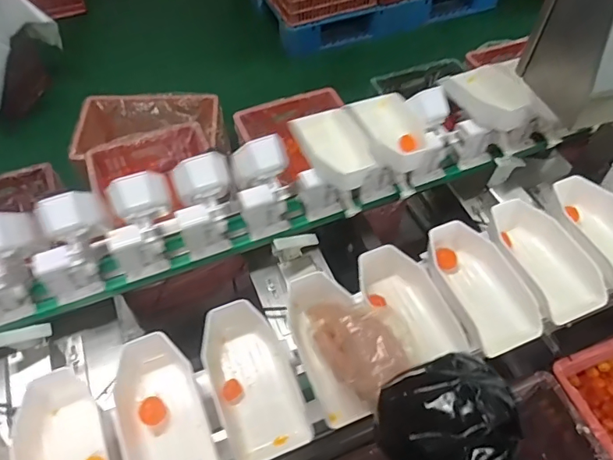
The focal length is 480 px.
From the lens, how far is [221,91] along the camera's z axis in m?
2.210

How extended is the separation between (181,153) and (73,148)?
0.444m

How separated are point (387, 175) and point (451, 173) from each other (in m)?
0.172

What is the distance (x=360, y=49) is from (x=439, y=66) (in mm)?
910

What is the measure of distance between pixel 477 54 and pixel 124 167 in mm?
1096

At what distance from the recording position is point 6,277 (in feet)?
2.155

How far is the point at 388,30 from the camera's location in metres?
2.266

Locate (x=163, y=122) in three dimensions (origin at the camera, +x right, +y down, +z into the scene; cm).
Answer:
(-51.0, -38.5, 170.0)

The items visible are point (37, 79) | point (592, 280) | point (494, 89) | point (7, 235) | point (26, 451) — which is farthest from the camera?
point (37, 79)

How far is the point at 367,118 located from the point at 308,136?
0.104m

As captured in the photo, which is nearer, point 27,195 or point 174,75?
point 27,195

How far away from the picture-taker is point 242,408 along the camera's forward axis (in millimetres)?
543

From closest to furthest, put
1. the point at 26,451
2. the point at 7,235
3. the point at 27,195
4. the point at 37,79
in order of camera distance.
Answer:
1. the point at 26,451
2. the point at 7,235
3. the point at 27,195
4. the point at 37,79

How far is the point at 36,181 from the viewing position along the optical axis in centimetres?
120.5

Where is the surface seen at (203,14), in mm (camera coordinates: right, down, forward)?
(-507, -1067, 2361)

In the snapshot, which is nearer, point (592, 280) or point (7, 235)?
point (592, 280)

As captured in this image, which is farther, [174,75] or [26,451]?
[174,75]

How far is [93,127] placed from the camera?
1.613m

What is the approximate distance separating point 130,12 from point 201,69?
0.501 m

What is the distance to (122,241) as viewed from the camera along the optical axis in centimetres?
68.4

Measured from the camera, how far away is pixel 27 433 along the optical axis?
1.650 ft

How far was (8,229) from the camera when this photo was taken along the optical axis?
2.223 ft

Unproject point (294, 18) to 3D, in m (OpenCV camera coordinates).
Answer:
(-0.053, -0.921, 2.075)
